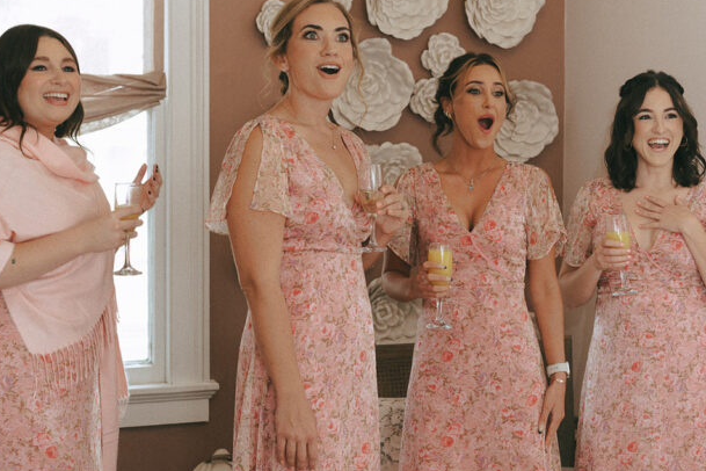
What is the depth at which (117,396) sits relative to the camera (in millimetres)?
2635

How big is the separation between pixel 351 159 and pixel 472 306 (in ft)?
1.90

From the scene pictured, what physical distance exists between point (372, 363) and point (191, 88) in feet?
6.81

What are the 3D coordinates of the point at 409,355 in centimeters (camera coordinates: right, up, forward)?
(24, -51, 425)

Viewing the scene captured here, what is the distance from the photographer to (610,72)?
14.8 feet

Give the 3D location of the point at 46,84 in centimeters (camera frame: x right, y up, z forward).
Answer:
(-74, 37, 251)

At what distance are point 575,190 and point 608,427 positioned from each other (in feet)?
7.08

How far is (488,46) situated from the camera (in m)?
4.67

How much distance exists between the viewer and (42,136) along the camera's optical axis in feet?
8.26

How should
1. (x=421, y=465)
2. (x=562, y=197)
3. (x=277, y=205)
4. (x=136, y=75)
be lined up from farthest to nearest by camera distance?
(x=562, y=197) → (x=136, y=75) → (x=421, y=465) → (x=277, y=205)

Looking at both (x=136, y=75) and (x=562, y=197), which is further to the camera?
(x=562, y=197)

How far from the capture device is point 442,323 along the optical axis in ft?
8.68

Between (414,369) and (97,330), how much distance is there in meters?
0.88

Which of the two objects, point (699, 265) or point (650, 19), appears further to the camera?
point (650, 19)

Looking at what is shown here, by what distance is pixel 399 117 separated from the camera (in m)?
4.46

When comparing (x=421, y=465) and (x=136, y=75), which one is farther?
(x=136, y=75)

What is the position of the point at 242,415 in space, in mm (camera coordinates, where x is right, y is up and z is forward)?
(-247, -408, 2290)

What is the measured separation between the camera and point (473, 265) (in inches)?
109

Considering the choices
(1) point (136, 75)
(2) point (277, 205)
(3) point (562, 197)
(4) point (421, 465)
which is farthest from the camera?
(3) point (562, 197)

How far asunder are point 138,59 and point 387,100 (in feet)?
3.50

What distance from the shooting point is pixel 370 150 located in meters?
4.34

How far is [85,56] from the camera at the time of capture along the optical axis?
13.6ft

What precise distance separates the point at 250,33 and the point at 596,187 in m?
1.82
